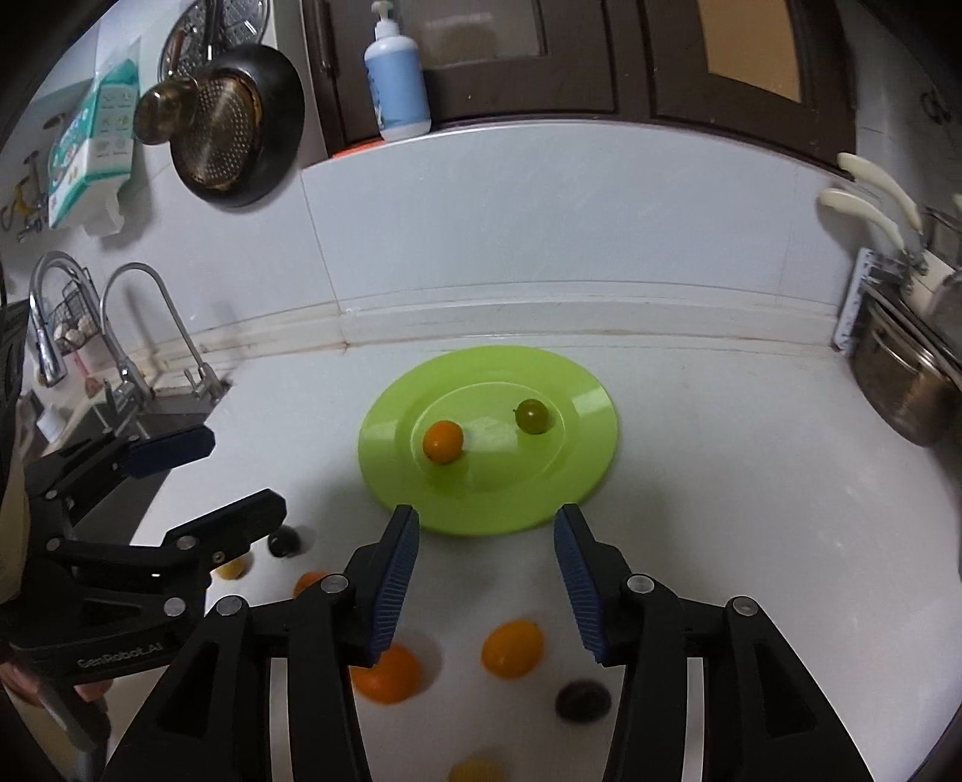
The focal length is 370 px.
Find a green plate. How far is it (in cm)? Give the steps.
Pixel: (509, 482)
Edge pixels: (360, 462), (616, 419)
Size in pixels = sqrt((616 - 360)^2 + (462 - 419)^2) = 260 px
Physical size: about 21.2 cm
Depth = focal length * physical size / size in pixels = 370 * 21.2 / 260 = 30.2 cm
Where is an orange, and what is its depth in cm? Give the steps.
Pixel: (442, 444)
Edge pixels: (442, 420), (442, 464)
Size in pixels = 464 - 420 = 44 px
Physical size: about 3.4 cm
Depth = focal length * physical size / size in pixels = 370 * 3.4 / 44 = 28.6 cm
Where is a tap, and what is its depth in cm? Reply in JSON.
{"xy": [208, 387], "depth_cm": 43.7}
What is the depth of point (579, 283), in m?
0.399
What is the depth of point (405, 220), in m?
0.366
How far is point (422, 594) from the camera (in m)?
0.221
